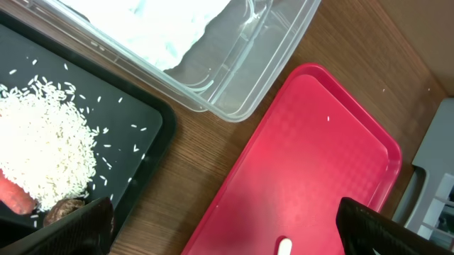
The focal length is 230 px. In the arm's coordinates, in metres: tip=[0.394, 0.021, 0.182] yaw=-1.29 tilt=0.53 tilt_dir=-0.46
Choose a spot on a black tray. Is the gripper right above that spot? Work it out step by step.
Black tray: at (140, 110)
Going straight down, the gripper lands at: (168, 145)
Offset right in the picture ≈ -0.029 m
Offset up in the picture ≈ 0.040 m
Picture right, in the arm's axes = (cos(yaw), sin(yaw)) = (cos(-1.29), sin(-1.29)) = (0.277, -0.961)
Picture up, in the arm's axes = (-sin(yaw), cos(yaw)) = (0.961, 0.277)
Move = offset right · picture right + offset up · picture up = -0.029 · (0.277, -0.961) + 0.040 · (0.961, 0.277) = (0.030, 0.039) m
Target = tip + move = (0.394, 0.021) + (0.030, 0.039) = (0.424, 0.060) m
Distance to move = √(0.030² + 0.039²) = 0.049 m
Lined up (within 0.02 m)? 0.049 ≥ 0.02, so no
